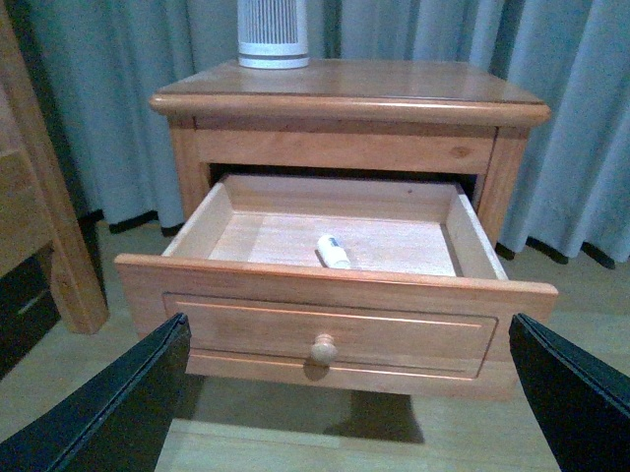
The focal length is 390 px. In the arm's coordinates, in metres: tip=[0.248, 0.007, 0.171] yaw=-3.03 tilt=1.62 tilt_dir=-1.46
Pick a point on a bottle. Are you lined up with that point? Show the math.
Bottle: at (333, 252)
Going straight down, the gripper lands: below the picture
Gap right in the picture ~ 0.007 m
Gap up in the picture ~ 0.311 m
Picture right, in the arm's axes = (cos(yaw), sin(yaw)) = (cos(-3.03), sin(-3.03)) = (-0.994, -0.111)
Picture up, in the arm's axes = (-sin(yaw), cos(yaw)) = (0.111, -0.994)
Move = gap right * picture right + gap up * picture up = 0.007 * (-0.994, -0.111) + 0.311 * (0.111, -0.994) = (0.028, -0.310) m
New position = tip + move = (0.248, 0.007) + (0.028, -0.310) = (0.276, -0.303) m
Distance to move = sqrt(0.028**2 + (-0.310)**2) = 0.311 m
Lined up (within 0.02 m)? 0.311 >= 0.02, so no
